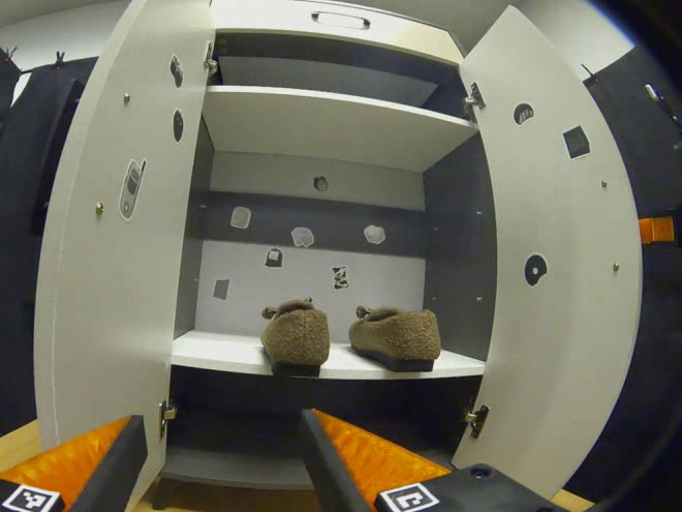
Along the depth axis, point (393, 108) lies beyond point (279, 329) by 171 millimeters.
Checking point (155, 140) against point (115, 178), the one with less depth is point (115, 178).
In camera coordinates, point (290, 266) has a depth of 755 millimeters.
